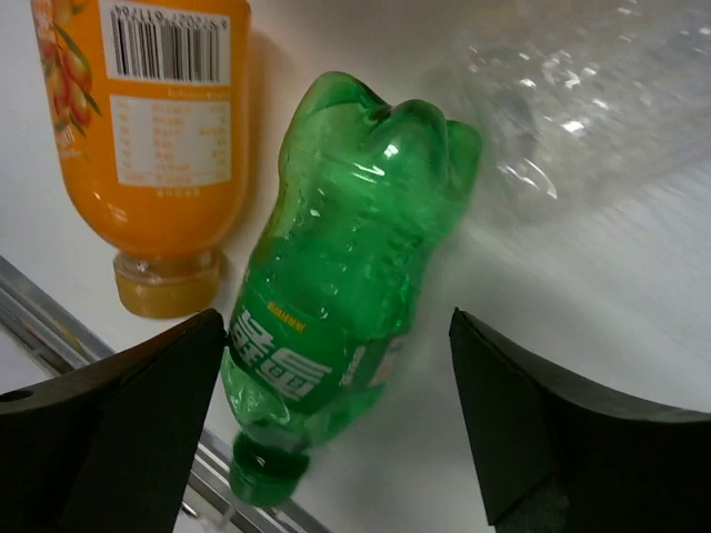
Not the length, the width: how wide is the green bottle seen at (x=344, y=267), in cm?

That'd be about 5.7 centimetres.

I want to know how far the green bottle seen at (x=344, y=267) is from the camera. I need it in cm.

The green bottle seen at (x=344, y=267) sits about 13.1 centimetres away.

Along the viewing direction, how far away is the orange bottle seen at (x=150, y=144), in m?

Somewhere near 0.130 metres.

